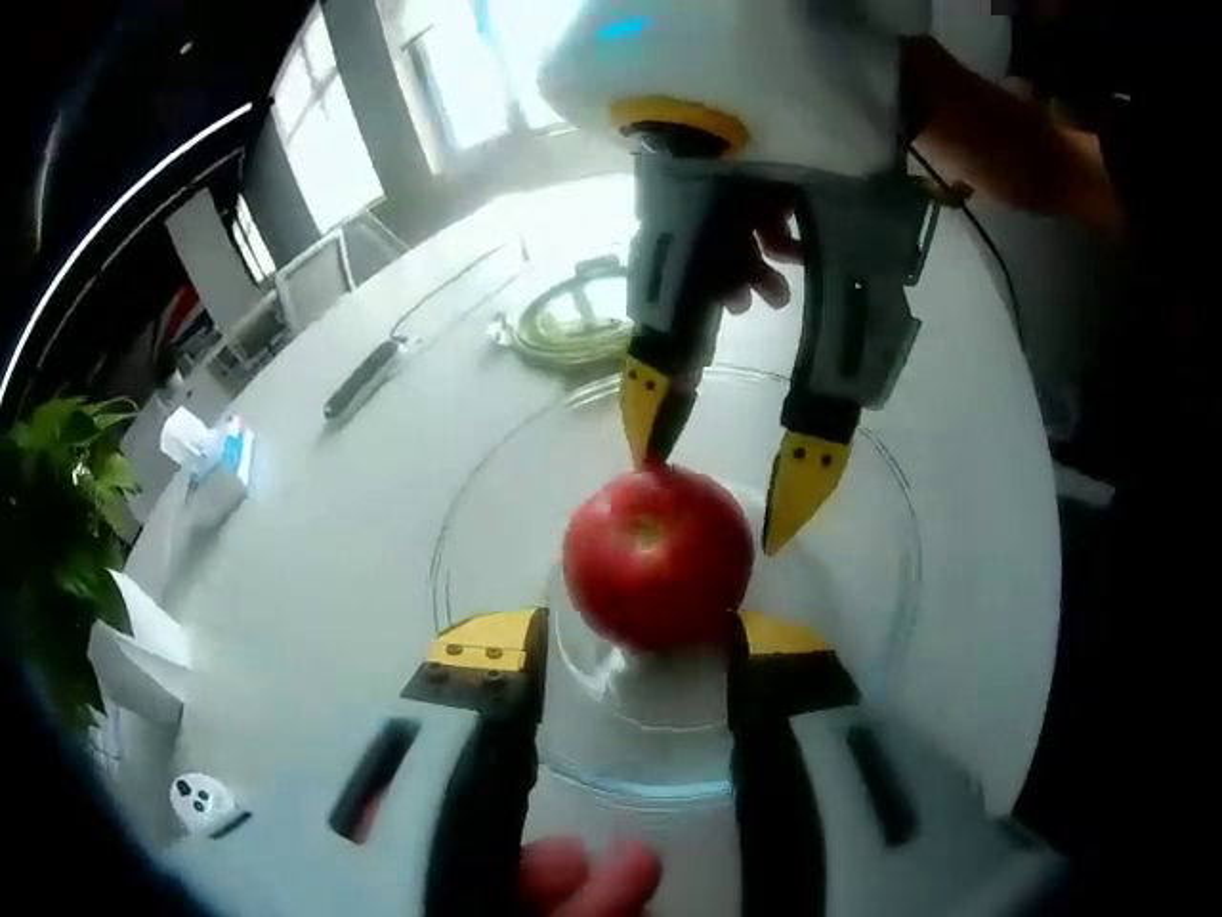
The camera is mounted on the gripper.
For this image, determine the depth of the red tomato. (Unit: cm) 12.1
How wide does the hand have to open to take the red tomato? (Unit: cm) 6.5
